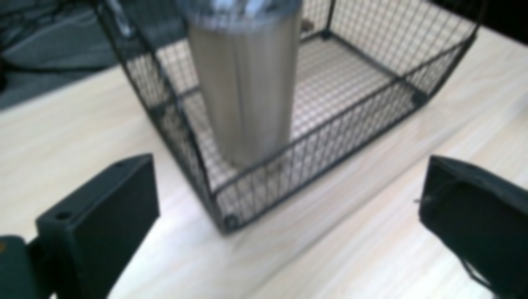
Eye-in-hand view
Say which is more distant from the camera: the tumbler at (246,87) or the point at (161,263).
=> Probably the point at (161,263).
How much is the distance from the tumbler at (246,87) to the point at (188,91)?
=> Close to 19.5 cm.
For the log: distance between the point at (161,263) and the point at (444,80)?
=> About 38.6 cm, straight-line.
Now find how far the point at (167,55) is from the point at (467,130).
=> roughly 43.8 cm
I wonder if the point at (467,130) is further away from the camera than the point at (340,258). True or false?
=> true
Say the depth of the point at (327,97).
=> It's roughly 37.0 cm from the lens.
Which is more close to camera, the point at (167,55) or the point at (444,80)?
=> The point at (444,80), I think.
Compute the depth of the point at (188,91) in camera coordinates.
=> It's roughly 37.3 cm from the lens.
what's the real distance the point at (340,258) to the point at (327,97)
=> Roughly 21.0 cm in a straight line.
